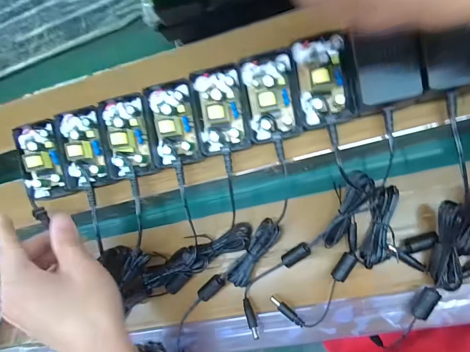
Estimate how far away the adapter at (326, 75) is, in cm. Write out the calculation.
Edge pixels: (316, 37), (331, 123)
True span ≈ 6.9 cm
Span in the image = sqrt((331 - 316)^2 + (123 - 37)^2) = 87 px
Focal length ≈ 290 px
Distance from the camera = focal length * true span / span in the image = 290 * 6.9 / 87 = 23.0 cm
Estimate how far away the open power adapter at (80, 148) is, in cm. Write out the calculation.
Edge pixels: (75, 110), (93, 187)
True span ≈ 7.2 cm
Span in the image = sqrt((93 - 75)^2 + (187 - 110)^2) = 79 px
Distance from the camera = focal length * true span / span in the image = 290 * 7.2 / 79 = 26.4 cm
